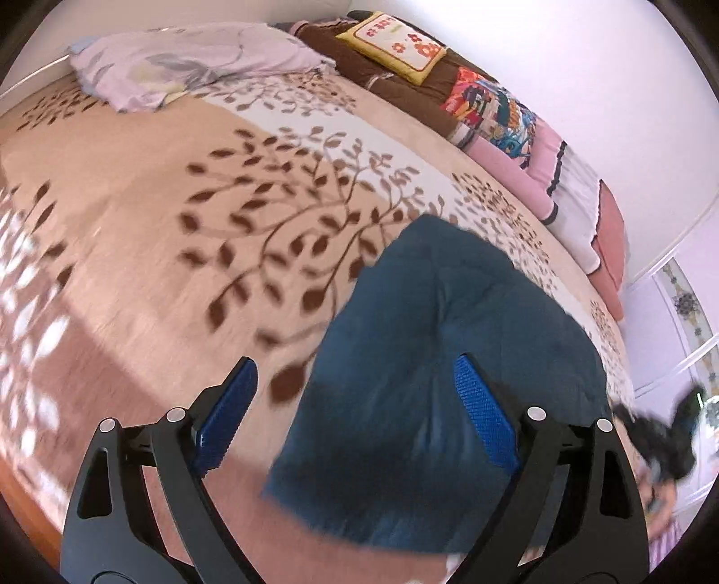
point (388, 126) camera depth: 54 cm.
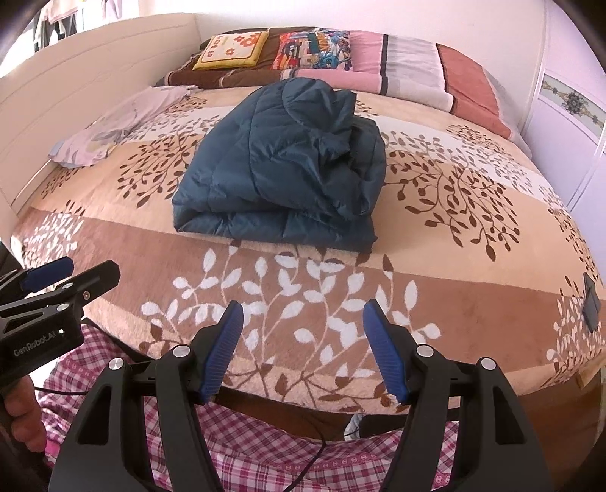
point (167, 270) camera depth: 28 cm.
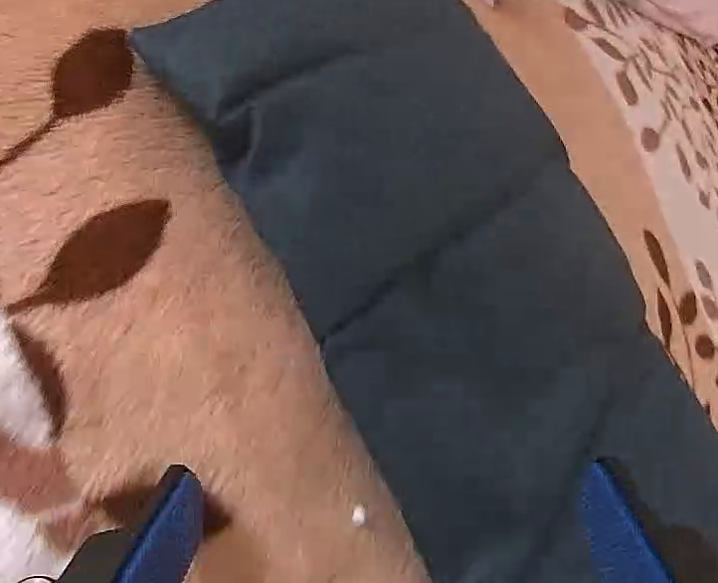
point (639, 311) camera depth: 20 cm.
